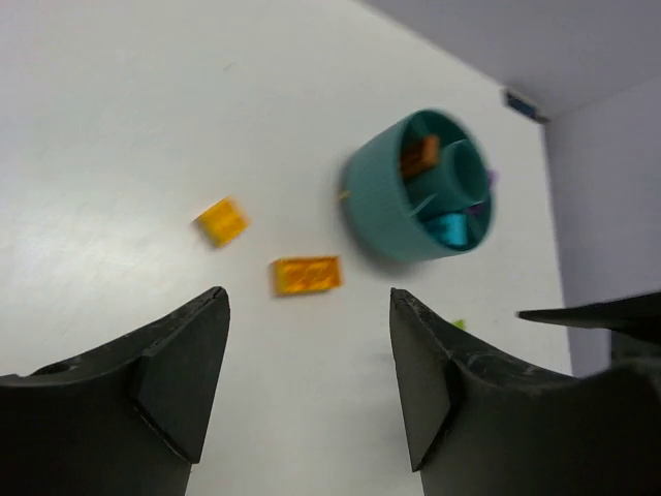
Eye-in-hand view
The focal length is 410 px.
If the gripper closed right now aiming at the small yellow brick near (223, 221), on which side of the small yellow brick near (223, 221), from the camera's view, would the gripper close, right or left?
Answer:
right
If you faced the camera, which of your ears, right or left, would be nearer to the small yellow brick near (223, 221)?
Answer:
right
